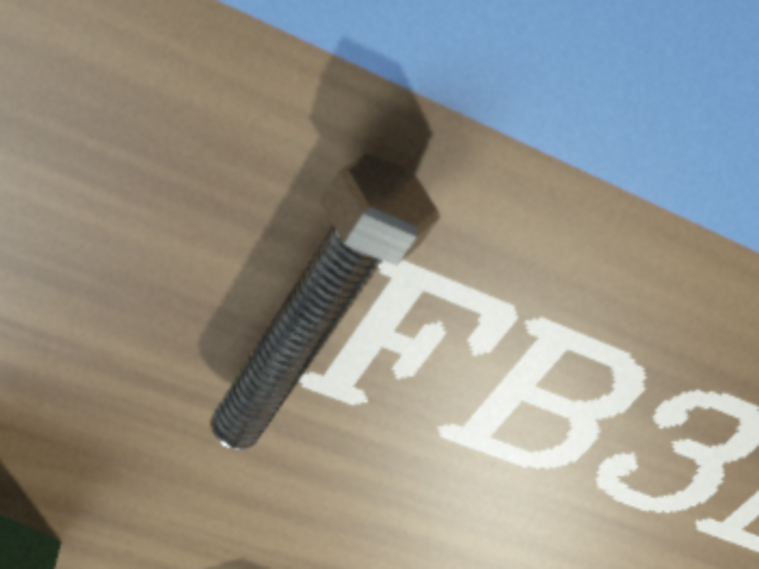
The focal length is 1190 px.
is the gripper right of point [744, 213]
Reply YES or NO.
Answer:
NO
What's the distance to the bolt from the camera position?
Answer:
14 cm
Along the approach direction, how far is point [744, 213] past the fingertips?
Answer:
5 cm
